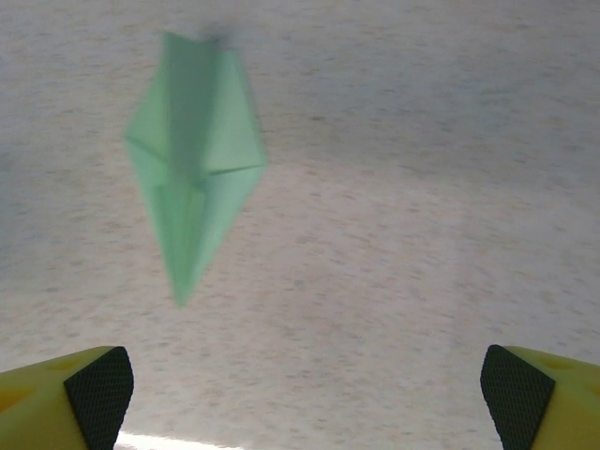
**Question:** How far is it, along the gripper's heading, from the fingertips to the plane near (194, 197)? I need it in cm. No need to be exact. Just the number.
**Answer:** 20

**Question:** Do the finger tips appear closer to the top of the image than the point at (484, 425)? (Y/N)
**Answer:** Y

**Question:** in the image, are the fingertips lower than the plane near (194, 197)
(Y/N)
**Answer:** Y

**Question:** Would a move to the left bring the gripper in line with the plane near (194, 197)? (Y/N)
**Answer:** Y

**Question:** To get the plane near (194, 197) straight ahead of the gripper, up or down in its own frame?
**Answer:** down

